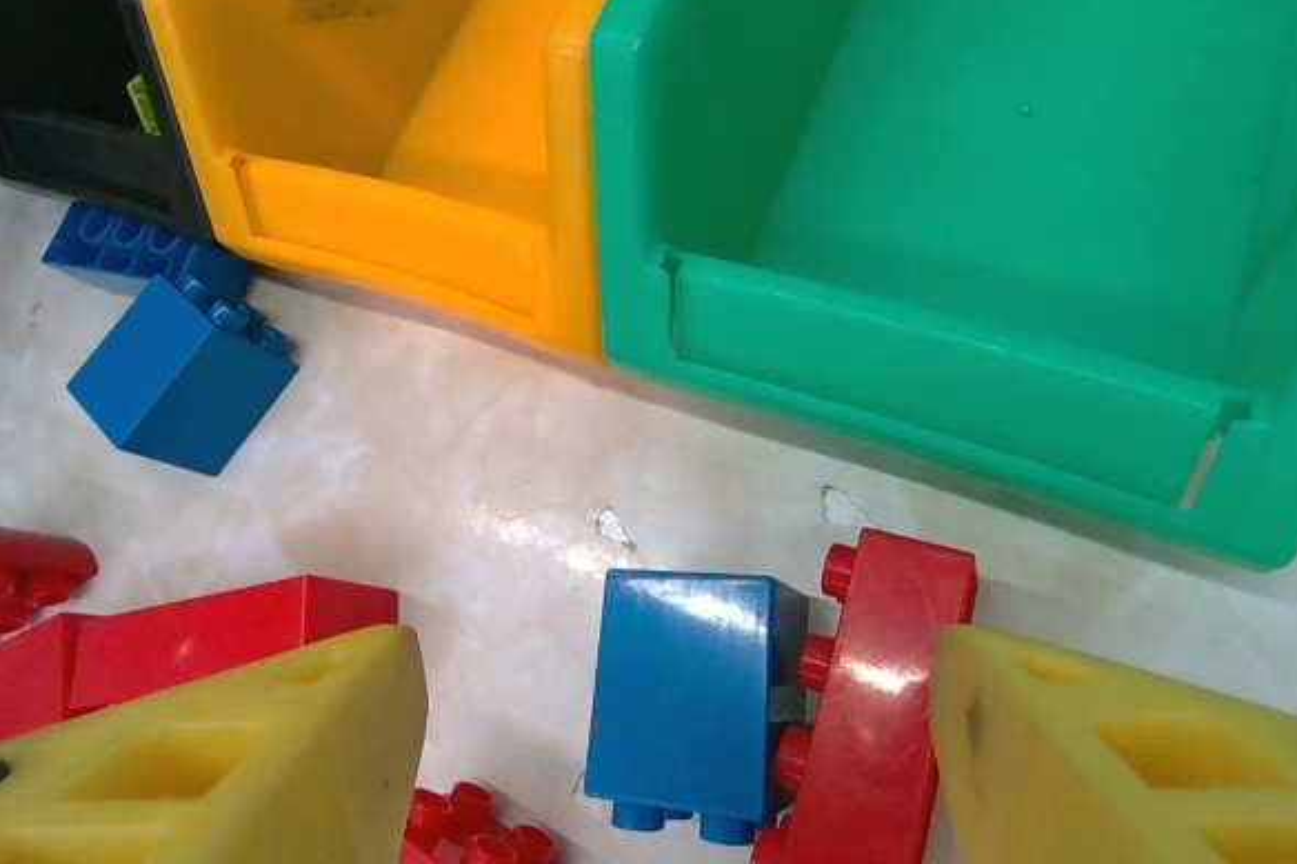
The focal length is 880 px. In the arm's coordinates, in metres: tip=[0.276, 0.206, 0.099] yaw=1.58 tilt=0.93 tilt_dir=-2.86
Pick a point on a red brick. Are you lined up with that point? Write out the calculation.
Red brick: at (869, 685)
Spot straight below the gripper: (803, 694)
Error right in the image ≈ 0.011 m
Error up in the image ≈ 0.001 m
Image right, in the arm's axes = (cos(yaw), sin(yaw)) = (cos(1.58), sin(1.58)) = (-0.009, 1.000)
Image up, in the arm's axes = (-sin(yaw), cos(yaw)) = (-1.000, -0.009)
Move = error right * image right + error up * image up = 0.011 * (-0.009, 1.000) + 0.001 * (-1.000, -0.009) = (-0.001, 0.011) m
New position = tip + move = (0.276, 0.206) + (-0.001, 0.011) = (0.275, 0.217) m
Distance to move = sqrt((-0.001)^2 + 0.011^2) = 0.011 m
Lined up (within 0.02 m)? 0.011 < 0.02, so yes
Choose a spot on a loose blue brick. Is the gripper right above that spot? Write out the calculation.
Loose blue brick: at (678, 698)
Spot straight below the gripper: (803, 694)
Error right in the image ≈ -0.021 m
Error up in the image ≈ 0.000 m
Image right, in the arm's axes = (cos(yaw), sin(yaw)) = (cos(1.58), sin(1.58)) = (-0.009, 1.000)
Image up, in the arm's axes = (-sin(yaw), cos(yaw)) = (-1.000, -0.009)
Move = error right * image right + error up * image up = -0.021 * (-0.009, 1.000) + 0.000 * (-1.000, -0.009) = (0.000, -0.021) m
New position = tip + move = (0.276, 0.206) + (0.000, -0.021) = (0.276, 0.185) m
Distance to move = sqrt(0.000^2 + (-0.021)^2) = 0.021 m
Lined up (within 0.02 m)? 0.021 >= 0.02, so no
